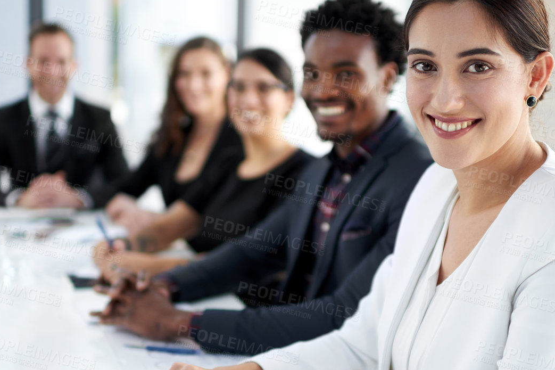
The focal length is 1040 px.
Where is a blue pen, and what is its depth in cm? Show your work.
Position in the image: (165, 349)
Endpoints: (126, 345), (198, 352)
Apparent span = sqrt((198 - 126)^2 + (352 - 345)^2) = 72 px
Physical span ≈ 11.2 cm
Depth = focal length * physical span / apparent span = 1040 * 11.2 / 72 = 161.8 cm
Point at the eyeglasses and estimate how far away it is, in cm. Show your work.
Position in the image: (256, 86)
Endpoints: (227, 85), (287, 87)
Apparent span = sqrt((287 - 227)^2 + (87 - 85)^2) = 60 px
Physical span ≈ 14.1 cm
Depth = focal length * physical span / apparent span = 1040 * 14.1 / 60 = 244.4 cm
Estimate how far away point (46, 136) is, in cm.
336.4
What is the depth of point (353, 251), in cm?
182.9
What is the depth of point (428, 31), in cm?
130.3
